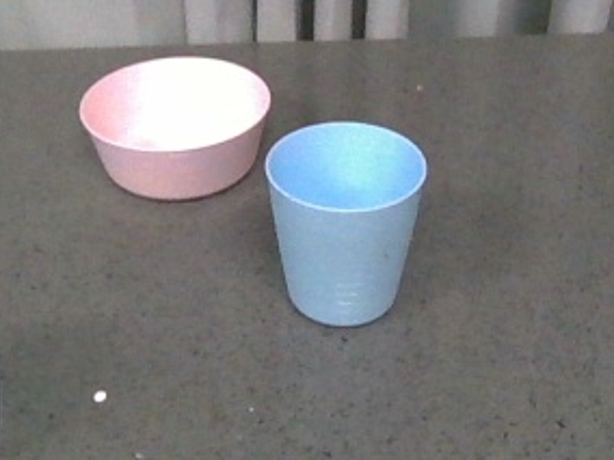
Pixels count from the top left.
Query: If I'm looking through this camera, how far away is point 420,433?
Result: 38.7 centimeters
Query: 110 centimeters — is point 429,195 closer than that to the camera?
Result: yes
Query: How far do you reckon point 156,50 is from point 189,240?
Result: 27.2 centimeters
